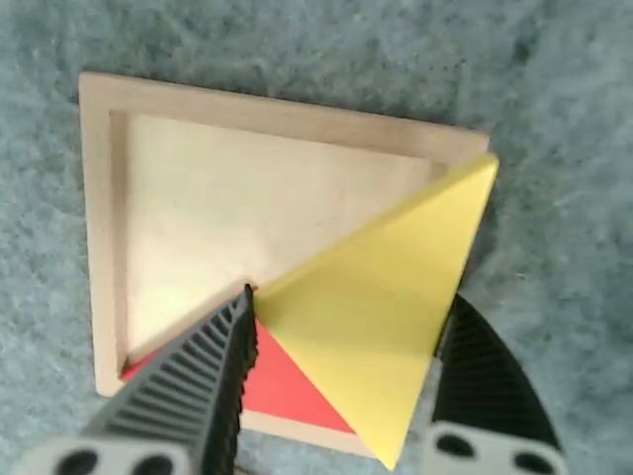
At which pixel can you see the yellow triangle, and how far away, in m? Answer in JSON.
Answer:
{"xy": [396, 268], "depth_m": 0.114}

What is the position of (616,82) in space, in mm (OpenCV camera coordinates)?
(84, -43, 124)

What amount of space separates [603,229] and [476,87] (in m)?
0.060

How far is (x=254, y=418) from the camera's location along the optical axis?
17.8cm

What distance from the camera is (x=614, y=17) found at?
4.65 inches

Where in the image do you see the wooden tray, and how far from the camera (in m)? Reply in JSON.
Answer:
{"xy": [100, 248], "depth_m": 0.160}

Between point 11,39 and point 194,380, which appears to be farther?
point 11,39

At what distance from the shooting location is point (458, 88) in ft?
0.430

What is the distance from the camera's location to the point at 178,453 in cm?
7.1

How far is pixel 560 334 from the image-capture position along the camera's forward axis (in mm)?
154

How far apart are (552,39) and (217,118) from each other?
0.324 feet

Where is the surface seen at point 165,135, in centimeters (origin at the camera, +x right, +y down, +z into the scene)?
(-5.0, -3.4, 14.9)

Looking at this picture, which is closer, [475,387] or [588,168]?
[475,387]

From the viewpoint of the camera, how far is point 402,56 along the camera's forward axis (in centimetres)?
13.0

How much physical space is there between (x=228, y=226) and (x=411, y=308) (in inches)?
2.86

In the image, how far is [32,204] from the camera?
16.8cm

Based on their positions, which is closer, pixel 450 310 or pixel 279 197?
pixel 450 310

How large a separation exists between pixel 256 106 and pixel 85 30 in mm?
60

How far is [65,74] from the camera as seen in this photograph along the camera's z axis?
0.483 feet
